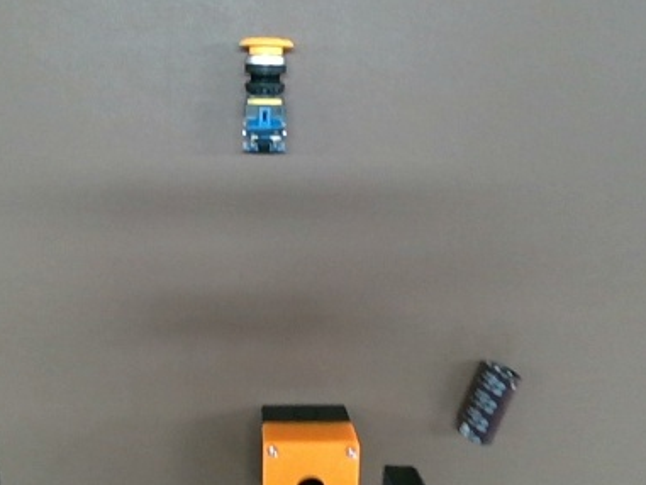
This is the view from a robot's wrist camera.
Question: how far is it the spot at pixel (141, 170) to the spot at pixel (172, 380)
Measure in centimetres. Round it. Just the number.
Answer: 18

Question: Looking at this photo, what's the depth of the spot at pixel (499, 428), in centimetres? Round it. Just the number.
Answer: 58

Question: Any idea how far the spot at pixel (499, 428) is from the spot at pixel (536, 241), in centimetres? Round it. Just the number.
Answer: 16

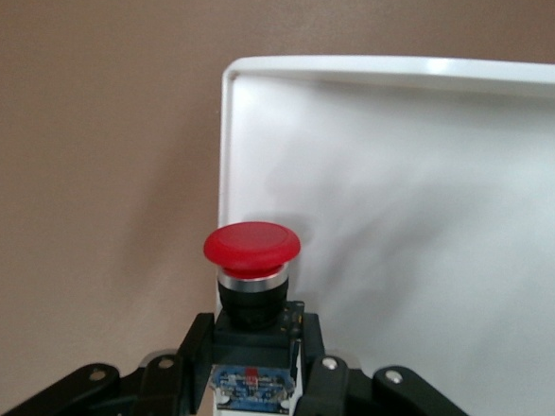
Question: how far is it the spot at pixel (495, 229) to the spot at pixel (341, 157)
Measure in centimetres. Round it. Just the number.
Answer: 8

Question: Looking at this photo, what's the depth of the spot at pixel (73, 80), in centimetres? Round it. Just the number.
Answer: 32

Question: Any idea how far the spot at pixel (89, 133) is from the spot at pixel (73, 80), in centimetres? Round it. Just the number.
Answer: 5

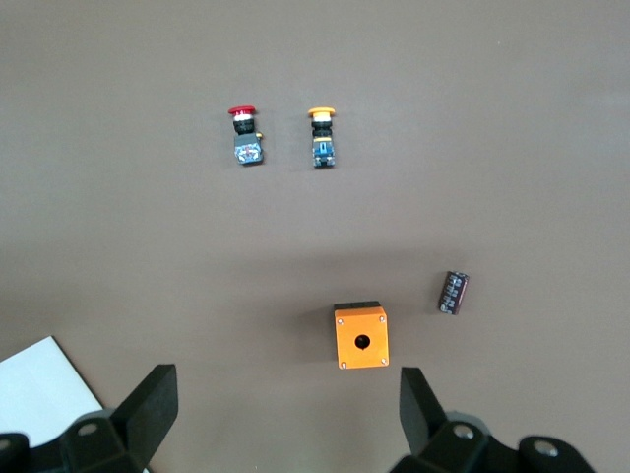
Question: how far is it the spot at pixel (610, 405) to the spot at pixel (416, 385)
Measure in centimetres. Round it. Just the number.
Answer: 71

Question: Looking at this photo, what's the depth of the spot at pixel (610, 405), in centimetres? Round it. Just the number.
Answer: 62

Question: Any idea how far the spot at pixel (463, 455) is from the spot at pixel (465, 83), in centimetres? Round it. Just the number.
Answer: 56

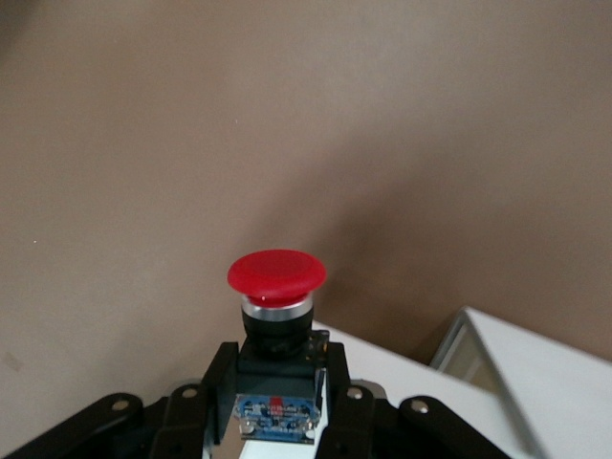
Question: how far is it the spot at pixel (396, 37) to the spot at pixel (47, 49)
Measure in centimetres. Round it. Just the number.
Answer: 38

Question: Looking at this photo, what's the depth of the spot at pixel (53, 124), in centimetres? Round it. Just the number.
Answer: 43

Question: Any idea how far the spot at pixel (474, 204) is from the spot at pixel (478, 292), in centimetres? Round it. Just the number.
Answer: 10

